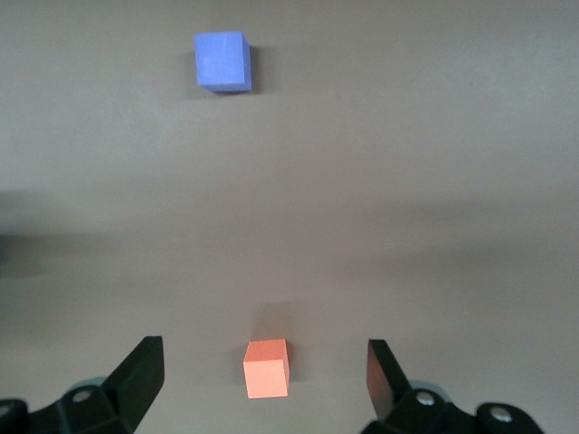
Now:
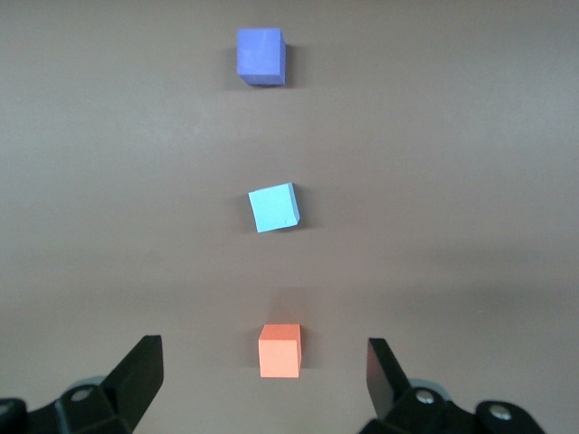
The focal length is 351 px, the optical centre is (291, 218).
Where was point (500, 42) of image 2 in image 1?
[476, 36]
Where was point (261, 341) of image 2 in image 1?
[247, 362]
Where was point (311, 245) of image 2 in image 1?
[291, 258]
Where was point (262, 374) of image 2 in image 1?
[250, 396]
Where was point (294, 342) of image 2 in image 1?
[280, 361]
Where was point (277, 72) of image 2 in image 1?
[241, 80]
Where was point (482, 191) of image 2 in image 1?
[464, 192]
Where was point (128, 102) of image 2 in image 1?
[80, 117]
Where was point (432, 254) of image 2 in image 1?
[416, 259]
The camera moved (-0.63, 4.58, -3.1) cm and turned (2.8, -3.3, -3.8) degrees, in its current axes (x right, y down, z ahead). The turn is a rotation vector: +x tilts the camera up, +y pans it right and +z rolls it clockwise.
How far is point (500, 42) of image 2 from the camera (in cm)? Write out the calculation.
Match in image 1: (476, 36)
Lens distortion: small
With the camera's turn undone = (476, 36) rotated by (-2.8, 3.3, 3.8) degrees = (509, 65)
Shift in y = 65 - 42 = 23 px
Pixels from centre = 65 - 218 = -153 px
Depth = (focal length × move down - pixels from centre × move ahead) / shift = (351 × 4.58 - (-153) × (-3.1)) / 23 = (1607.58 - 474.3) / 23 = 1133.28 / 23 = 49.3 cm
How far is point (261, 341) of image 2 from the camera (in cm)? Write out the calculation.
Match in image 1: (247, 362)
Lens distortion: small
With the camera's turn undone = (247, 362) rotated by (-2.8, 3.3, 3.8) degrees = (257, 379)
Shift in y = 379 - 341 = 38 px
Pixels from centre = 379 - 218 = 161 px
Depth = (focal length × move down - pixels from centre × move ahead) / shift = (351 × 4.58 - 161 × (-3.1)) / 38 = (1607.58 - (-499.1)) / 38 = 2106.68 / 38 = 55.4 cm
